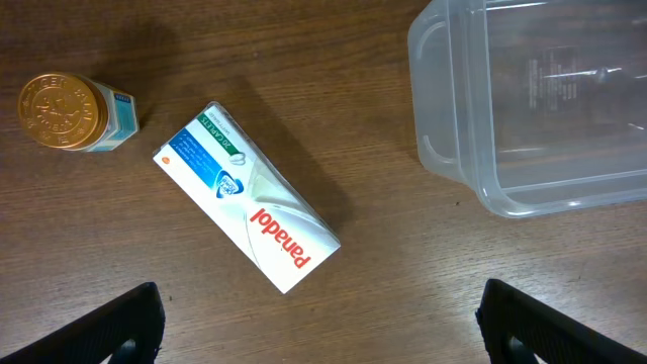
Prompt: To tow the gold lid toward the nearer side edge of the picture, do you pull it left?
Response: yes

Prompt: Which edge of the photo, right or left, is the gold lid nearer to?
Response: left

